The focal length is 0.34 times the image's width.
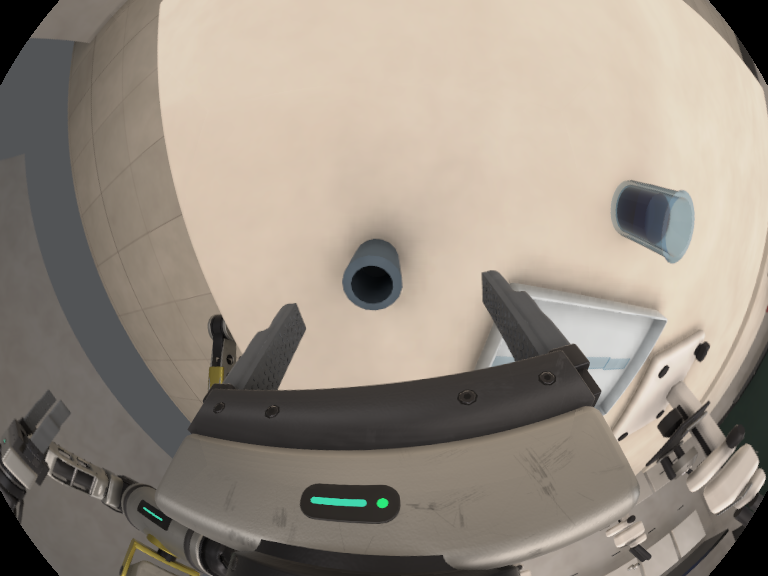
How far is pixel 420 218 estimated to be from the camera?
0.255 m

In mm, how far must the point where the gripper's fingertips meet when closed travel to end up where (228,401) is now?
104

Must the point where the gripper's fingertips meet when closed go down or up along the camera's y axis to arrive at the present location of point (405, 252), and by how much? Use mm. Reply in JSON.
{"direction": "up", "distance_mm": 46}

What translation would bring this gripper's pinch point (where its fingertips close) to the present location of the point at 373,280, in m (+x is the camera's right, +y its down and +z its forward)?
(-0.014, -0.016, 0.120)

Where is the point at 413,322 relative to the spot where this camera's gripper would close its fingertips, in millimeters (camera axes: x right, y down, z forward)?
(33, 33, 156)

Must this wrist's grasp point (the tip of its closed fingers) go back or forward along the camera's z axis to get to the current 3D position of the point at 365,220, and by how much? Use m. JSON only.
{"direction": "forward", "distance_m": 0.105}

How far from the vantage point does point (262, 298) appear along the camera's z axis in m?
0.303

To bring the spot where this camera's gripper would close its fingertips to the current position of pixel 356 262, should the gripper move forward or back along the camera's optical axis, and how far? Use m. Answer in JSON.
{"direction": "forward", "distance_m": 0.060}

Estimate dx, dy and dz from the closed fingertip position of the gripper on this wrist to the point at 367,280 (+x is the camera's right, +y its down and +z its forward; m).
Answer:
(-0.020, -0.016, 0.115)

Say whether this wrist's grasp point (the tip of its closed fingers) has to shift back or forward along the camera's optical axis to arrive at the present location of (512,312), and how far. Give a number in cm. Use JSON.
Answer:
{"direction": "back", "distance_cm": 5.1}

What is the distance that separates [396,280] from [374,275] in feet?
0.219

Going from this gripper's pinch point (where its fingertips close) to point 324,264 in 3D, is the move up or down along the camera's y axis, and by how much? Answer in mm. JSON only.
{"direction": "up", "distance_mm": 34}

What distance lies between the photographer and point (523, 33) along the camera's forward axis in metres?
0.153

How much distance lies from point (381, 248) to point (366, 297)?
46mm

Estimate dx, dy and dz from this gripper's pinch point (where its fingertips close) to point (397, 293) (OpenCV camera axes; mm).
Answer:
(9, -4, 71)

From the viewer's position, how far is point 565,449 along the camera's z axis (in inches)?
1.36

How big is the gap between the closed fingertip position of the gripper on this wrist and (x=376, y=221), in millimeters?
130

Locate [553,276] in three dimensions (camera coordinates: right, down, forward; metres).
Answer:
(0.208, -0.014, 0.275)

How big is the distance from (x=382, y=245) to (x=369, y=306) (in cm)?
6.0

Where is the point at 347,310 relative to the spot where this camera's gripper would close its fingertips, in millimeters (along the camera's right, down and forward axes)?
(-46, 18, 152)
